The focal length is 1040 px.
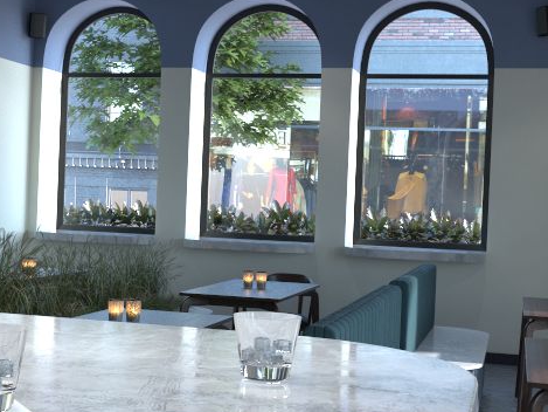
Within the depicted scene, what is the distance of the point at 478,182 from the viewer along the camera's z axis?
10.1 meters

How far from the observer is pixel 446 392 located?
1636 mm

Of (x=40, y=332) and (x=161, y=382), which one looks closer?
(x=161, y=382)

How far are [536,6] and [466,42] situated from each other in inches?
32.8

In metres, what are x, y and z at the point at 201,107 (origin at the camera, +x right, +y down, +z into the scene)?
(-0.74, -1.01, 10.58)

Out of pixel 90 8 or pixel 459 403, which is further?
pixel 90 8

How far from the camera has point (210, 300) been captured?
23.2ft

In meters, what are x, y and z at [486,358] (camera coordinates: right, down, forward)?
(1.93, 1.39, 9.54)

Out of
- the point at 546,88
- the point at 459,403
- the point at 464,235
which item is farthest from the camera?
the point at 464,235

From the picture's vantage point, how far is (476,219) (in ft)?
33.1

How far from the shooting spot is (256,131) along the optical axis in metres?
10.6

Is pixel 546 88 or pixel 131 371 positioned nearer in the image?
pixel 131 371

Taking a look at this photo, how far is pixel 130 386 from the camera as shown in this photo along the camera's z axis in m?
1.55

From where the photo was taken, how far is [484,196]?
10044 millimetres

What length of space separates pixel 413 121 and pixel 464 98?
53 centimetres

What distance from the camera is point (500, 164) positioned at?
9548 mm

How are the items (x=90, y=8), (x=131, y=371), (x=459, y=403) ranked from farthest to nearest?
(x=90, y=8)
(x=131, y=371)
(x=459, y=403)

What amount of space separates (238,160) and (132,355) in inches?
346

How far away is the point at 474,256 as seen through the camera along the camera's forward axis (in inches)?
369

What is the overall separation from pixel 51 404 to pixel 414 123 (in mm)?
9051

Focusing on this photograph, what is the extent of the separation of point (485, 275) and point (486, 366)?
83 centimetres

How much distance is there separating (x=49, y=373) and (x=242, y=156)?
9016 mm

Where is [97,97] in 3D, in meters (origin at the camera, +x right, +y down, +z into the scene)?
(-1.88, -1.15, 10.97)
